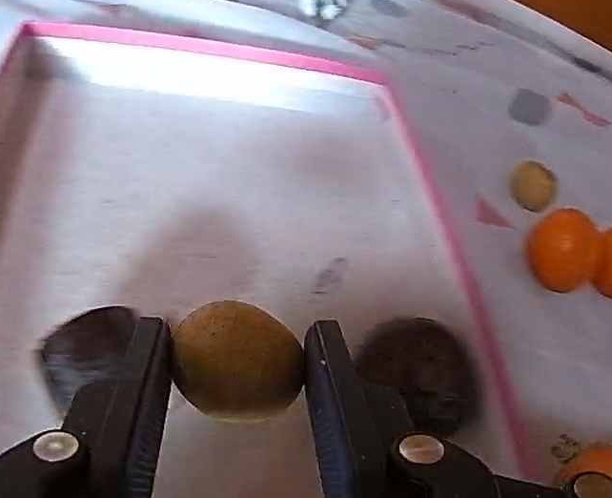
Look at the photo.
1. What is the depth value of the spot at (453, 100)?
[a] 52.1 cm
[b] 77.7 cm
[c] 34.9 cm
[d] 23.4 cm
c
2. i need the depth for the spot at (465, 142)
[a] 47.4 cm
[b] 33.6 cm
b
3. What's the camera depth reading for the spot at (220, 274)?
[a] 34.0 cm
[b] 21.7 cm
b
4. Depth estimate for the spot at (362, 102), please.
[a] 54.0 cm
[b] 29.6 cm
b
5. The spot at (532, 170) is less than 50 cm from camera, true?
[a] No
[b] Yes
b
